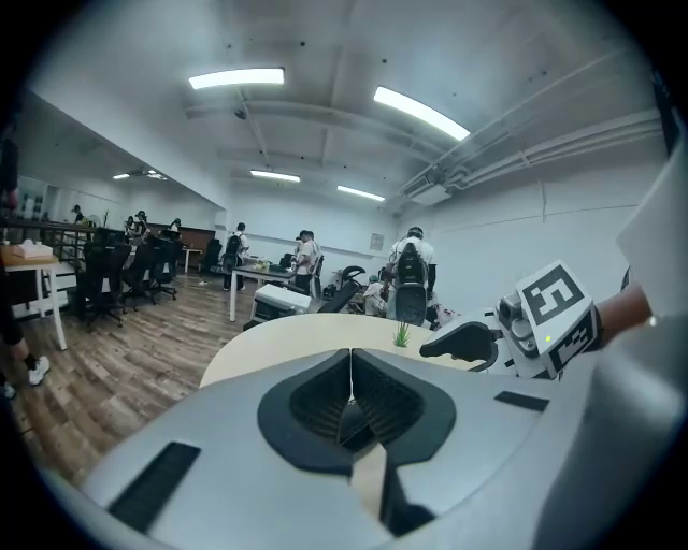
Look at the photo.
1. Is pixel 462,251 nearer to the point the photo was taken from than pixel 371,272?
yep
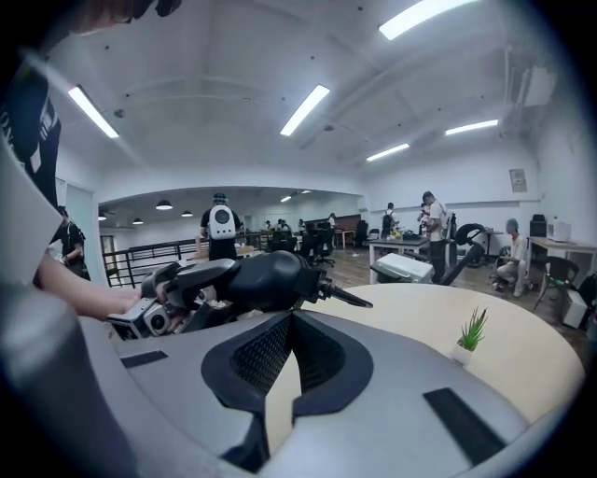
2. Is pixel 270,151 nearer to the point the photo was taken from than pixel 397,265?
nope
